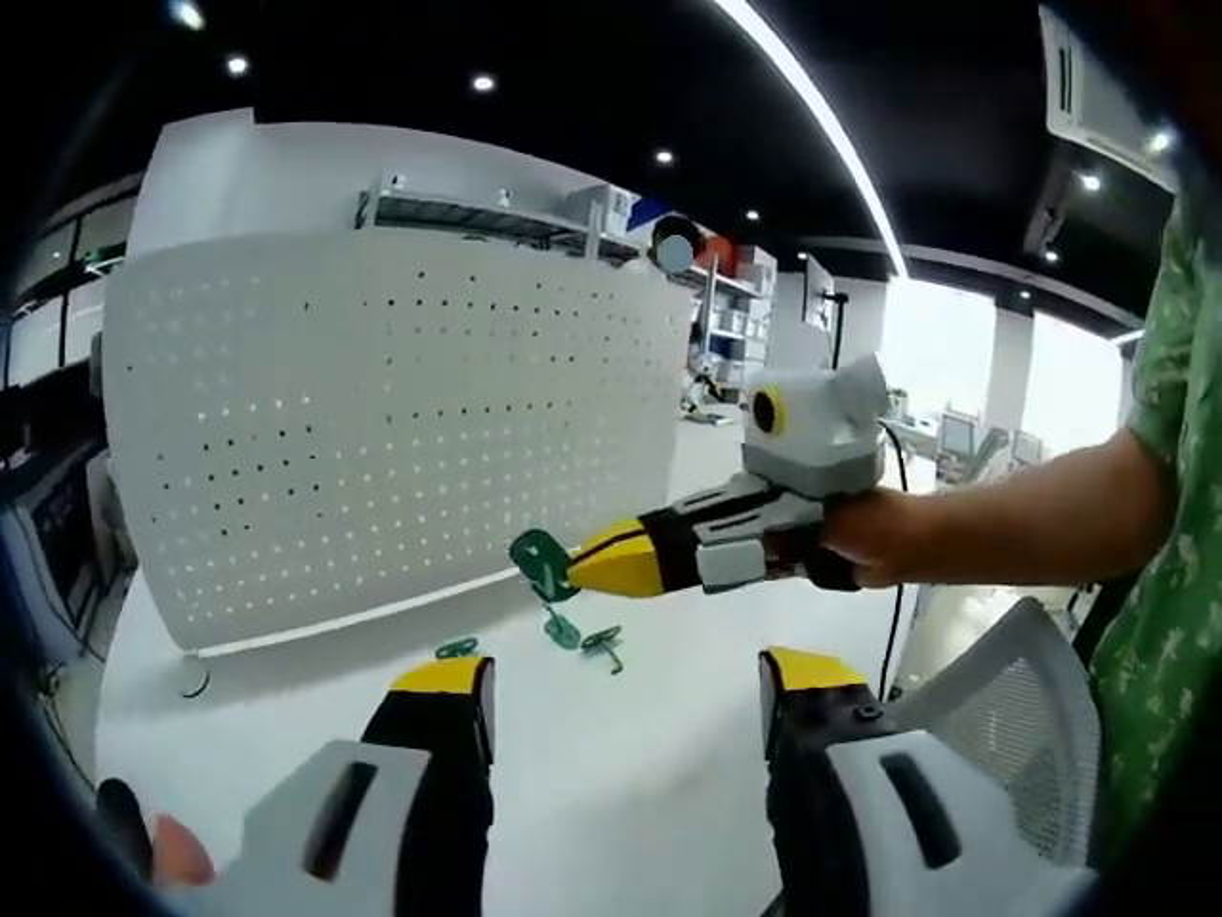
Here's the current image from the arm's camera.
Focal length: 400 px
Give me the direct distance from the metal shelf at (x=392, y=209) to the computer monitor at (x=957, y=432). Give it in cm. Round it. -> 469
